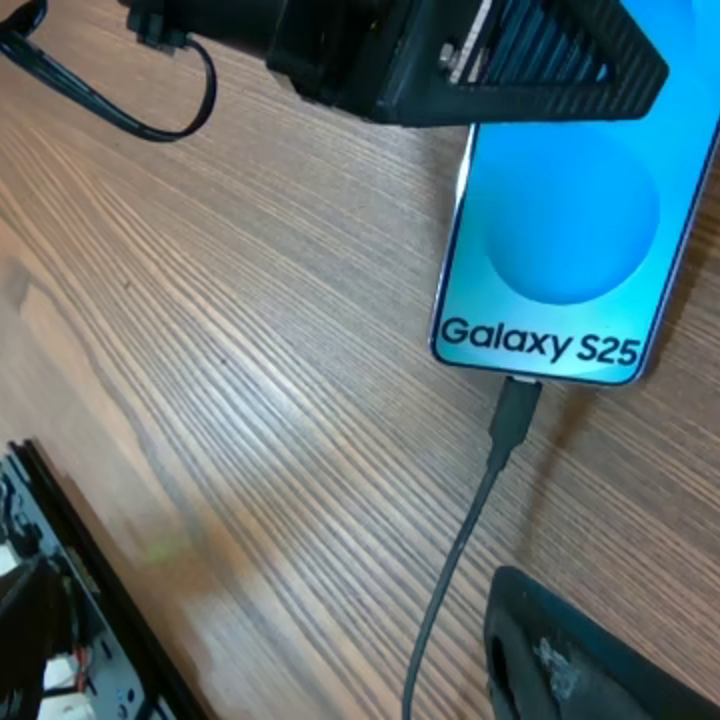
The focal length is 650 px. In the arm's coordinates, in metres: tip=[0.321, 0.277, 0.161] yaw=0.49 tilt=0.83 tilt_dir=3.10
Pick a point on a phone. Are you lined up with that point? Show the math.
Phone: at (581, 191)
Spot straight below the gripper: (620, 446)
Error right in the picture ≈ -0.003 m
Error up in the picture ≈ 0.080 m
Picture right, in the arm's axes = (cos(yaw), sin(yaw)) = (cos(0.49), sin(0.49)) = (0.882, 0.471)
Picture up, in the arm's axes = (-sin(yaw), cos(yaw)) = (-0.471, 0.882)
Move = error right × picture right + error up × picture up = -0.003 × (0.882, 0.471) + 0.080 × (-0.471, 0.882) = (-0.040, 0.069) m
Goal = tip + move = (0.321, 0.277) + (-0.040, 0.069) = (0.281, 0.346) m
Distance to move = √((-0.040)² + 0.069²) = 0.080 m
Lined up (within 0.02 m)? 0.080 ≥ 0.02, so no
